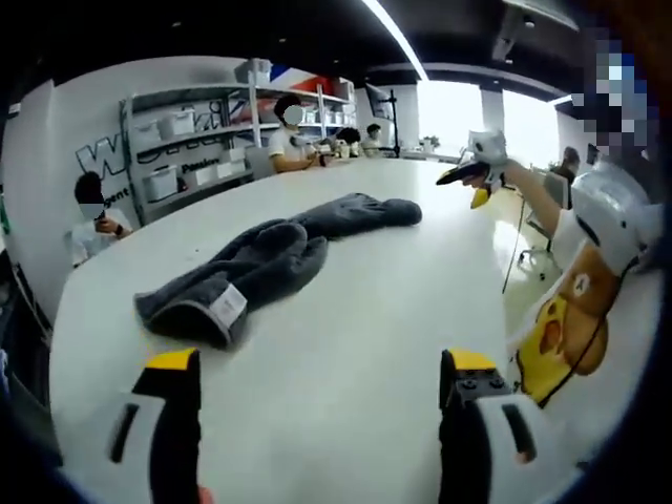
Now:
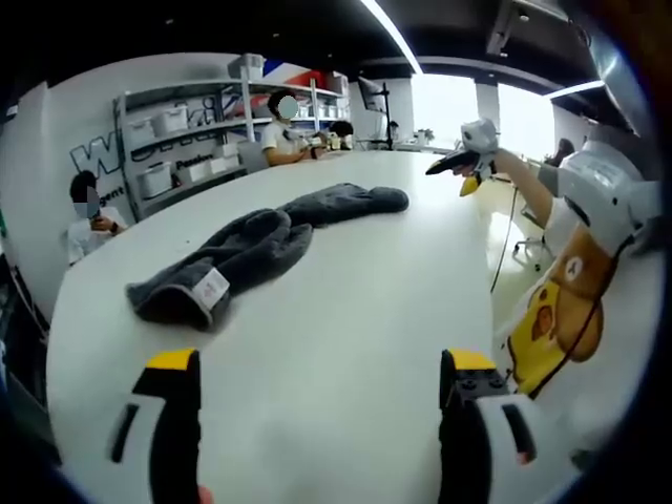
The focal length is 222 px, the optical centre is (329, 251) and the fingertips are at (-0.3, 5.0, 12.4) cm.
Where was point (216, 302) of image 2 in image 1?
[233, 320]
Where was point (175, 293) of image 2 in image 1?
[191, 310]
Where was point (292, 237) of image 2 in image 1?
[308, 251]
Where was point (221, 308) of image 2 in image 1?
[238, 326]
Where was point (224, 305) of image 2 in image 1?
[241, 322]
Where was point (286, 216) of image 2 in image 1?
[302, 229]
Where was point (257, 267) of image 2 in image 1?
[274, 283]
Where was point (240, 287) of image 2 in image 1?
[257, 303]
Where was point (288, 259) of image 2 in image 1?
[305, 275]
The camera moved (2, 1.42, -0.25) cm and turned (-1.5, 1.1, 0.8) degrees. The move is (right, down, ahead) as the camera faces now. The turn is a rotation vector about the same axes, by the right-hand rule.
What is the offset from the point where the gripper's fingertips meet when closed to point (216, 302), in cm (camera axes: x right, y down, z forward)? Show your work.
Same point in image 1: (233, 320)
Lens distortion: too large to triangulate
Depth by eye ≈ 22.4 cm
Right of the camera ≈ -12.9 cm
Down from the camera ≈ 5.8 cm
Offset = (right, down, depth) - fingertips = (-12.9, 5.8, 22.4) - (-0.3, 5.0, 12.4) = (-12.6, 0.8, 10.0) cm
Between the fingers? no
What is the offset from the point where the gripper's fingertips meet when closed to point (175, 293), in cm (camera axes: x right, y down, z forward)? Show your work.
Same point in image 1: (191, 310)
Lens distortion: too large to triangulate
Depth by eye ≈ 20.9 cm
Right of the camera ≈ -17.8 cm
Down from the camera ≈ 4.8 cm
Offset = (right, down, depth) - fingertips = (-17.8, 4.8, 20.9) - (-0.3, 5.0, 12.4) = (-17.5, -0.2, 8.5) cm
Between the fingers? no
